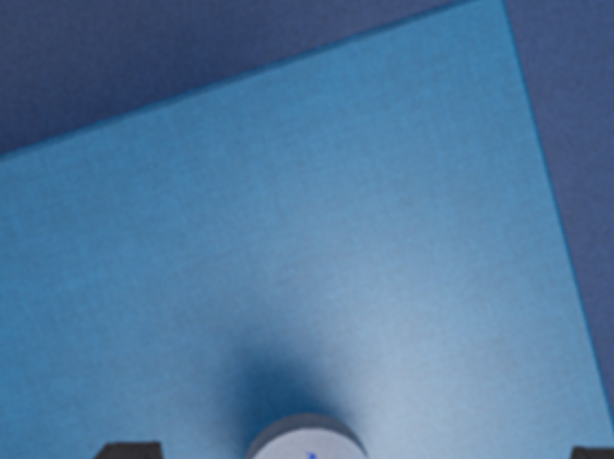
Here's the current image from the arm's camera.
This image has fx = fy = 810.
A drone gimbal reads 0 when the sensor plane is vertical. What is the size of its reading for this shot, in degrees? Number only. 77
